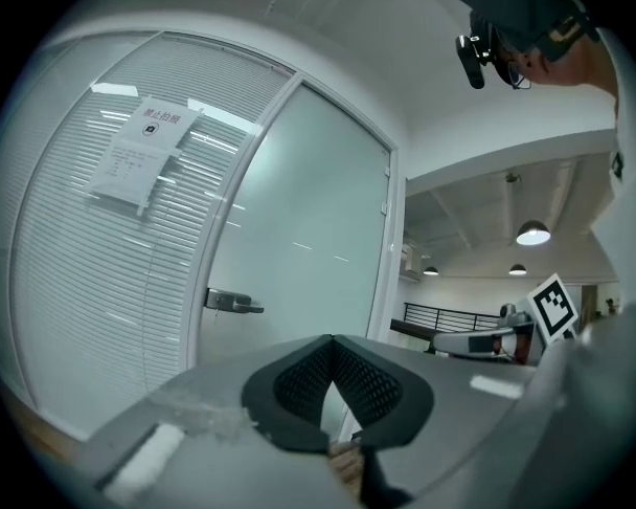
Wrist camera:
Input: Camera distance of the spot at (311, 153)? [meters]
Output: 0.742 m
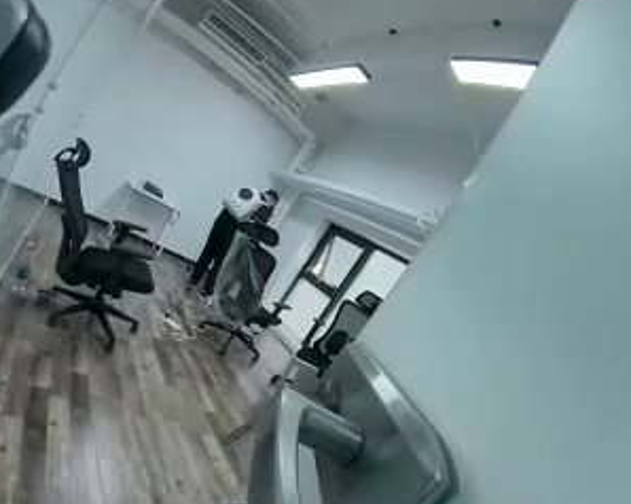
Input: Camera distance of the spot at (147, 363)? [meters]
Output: 1.817 m
